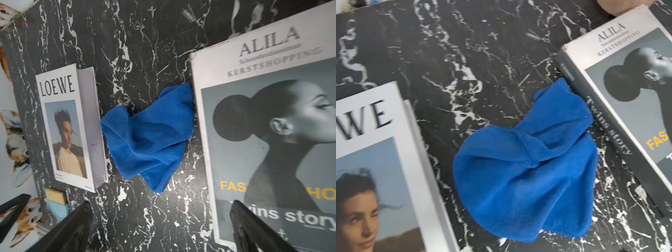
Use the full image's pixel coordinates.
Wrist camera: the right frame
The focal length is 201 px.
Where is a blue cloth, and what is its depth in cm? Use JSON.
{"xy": [527, 173], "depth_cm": 24.2}
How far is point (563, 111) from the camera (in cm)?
27.3
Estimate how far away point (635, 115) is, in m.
0.271
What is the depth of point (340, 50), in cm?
29.6
